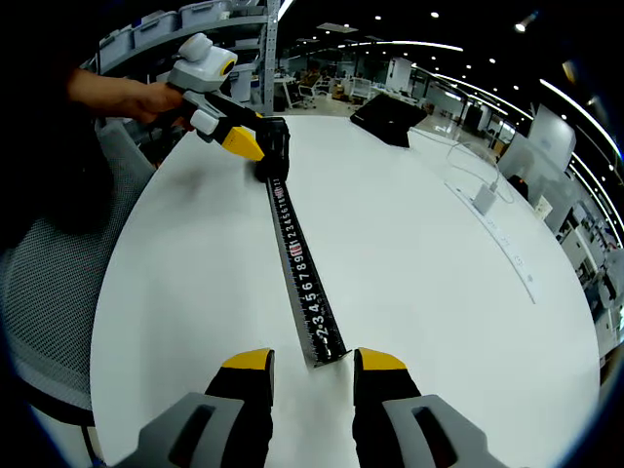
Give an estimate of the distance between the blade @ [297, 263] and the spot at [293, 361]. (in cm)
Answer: Around 8.2 centimeters.
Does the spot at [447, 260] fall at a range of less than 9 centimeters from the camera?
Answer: No
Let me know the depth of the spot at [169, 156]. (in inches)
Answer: About 13.8 inches from the camera.
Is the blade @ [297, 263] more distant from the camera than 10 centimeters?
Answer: Yes
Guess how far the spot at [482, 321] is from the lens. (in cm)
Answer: It's roughly 16.2 centimeters from the lens.
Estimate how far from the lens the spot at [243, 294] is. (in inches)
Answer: The spot at [243, 294] sits about 6.5 inches away.
